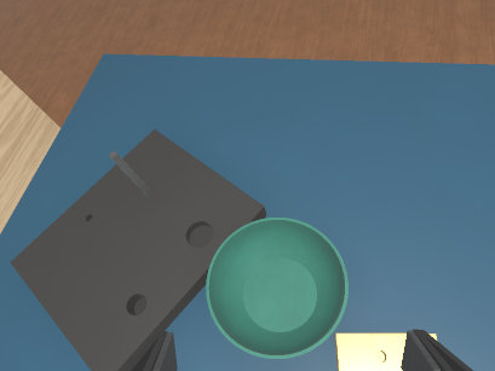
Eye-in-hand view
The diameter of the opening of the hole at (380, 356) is 8 millimeters.
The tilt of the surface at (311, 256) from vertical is 37 degrees.
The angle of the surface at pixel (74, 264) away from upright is 90 degrees.
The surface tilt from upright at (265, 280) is 90 degrees.
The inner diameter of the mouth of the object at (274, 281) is 88 millimeters.
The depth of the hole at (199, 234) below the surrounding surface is 9 millimeters.
